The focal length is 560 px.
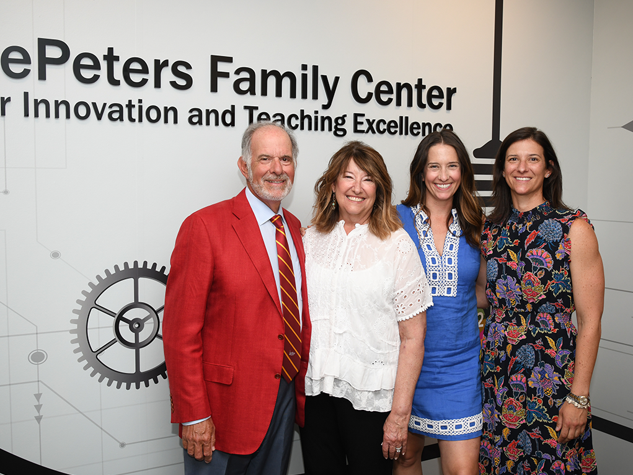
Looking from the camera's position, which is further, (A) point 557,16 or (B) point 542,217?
(A) point 557,16

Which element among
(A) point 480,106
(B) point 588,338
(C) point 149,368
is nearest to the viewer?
(B) point 588,338

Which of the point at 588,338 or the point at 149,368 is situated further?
the point at 149,368

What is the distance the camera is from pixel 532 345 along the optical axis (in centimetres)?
210

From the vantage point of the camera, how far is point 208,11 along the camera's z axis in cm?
250

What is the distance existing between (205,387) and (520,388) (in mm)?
1177

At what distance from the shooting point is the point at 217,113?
2.54 metres

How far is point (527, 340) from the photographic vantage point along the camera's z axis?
2.11m

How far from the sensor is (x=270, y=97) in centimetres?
267

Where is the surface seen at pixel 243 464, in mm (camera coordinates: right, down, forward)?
(-272, 849, 2081)

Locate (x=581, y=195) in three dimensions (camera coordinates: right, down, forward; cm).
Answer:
(171, -27, 363)

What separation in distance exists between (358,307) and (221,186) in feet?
3.17

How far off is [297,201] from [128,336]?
1034mm

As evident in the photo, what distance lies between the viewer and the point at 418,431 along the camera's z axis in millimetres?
2276

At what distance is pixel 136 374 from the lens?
2.47 meters

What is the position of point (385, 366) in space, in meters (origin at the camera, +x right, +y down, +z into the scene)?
(0.25, 0.47, 2.04)

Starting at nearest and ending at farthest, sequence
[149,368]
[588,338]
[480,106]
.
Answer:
[588,338] < [149,368] < [480,106]

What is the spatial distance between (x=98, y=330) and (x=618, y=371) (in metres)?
3.00

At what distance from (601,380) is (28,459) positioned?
128 inches

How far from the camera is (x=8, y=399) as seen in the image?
2251 millimetres

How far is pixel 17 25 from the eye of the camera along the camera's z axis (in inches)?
84.8

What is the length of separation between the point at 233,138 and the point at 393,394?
1.35 m
